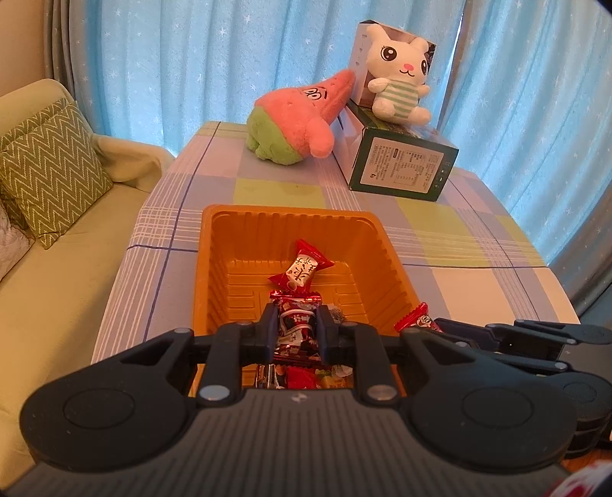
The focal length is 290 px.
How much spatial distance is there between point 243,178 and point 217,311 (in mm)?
289

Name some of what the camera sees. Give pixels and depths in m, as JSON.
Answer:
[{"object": "orange ribbed tray", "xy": [214, 267], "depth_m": 0.274}]

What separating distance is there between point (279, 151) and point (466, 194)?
47.1 centimetres

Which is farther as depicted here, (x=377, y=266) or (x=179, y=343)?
(x=377, y=266)

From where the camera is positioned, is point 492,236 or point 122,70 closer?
point 492,236

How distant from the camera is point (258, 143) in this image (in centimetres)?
53.5

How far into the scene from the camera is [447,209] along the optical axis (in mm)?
543

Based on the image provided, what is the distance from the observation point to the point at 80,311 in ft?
1.87

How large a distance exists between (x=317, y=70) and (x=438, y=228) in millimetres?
568

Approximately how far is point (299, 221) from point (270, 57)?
620mm

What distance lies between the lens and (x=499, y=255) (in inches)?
18.28

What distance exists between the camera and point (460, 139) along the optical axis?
0.76 metres

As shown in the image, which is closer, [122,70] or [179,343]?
[179,343]

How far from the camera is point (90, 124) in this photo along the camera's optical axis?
0.93 meters

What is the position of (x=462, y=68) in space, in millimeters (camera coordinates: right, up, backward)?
(434, 461, -563)

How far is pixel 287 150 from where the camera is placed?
50.2 centimetres

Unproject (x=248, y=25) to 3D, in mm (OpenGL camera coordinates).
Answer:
(-140, 603, -621)

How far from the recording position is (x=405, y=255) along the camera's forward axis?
414mm
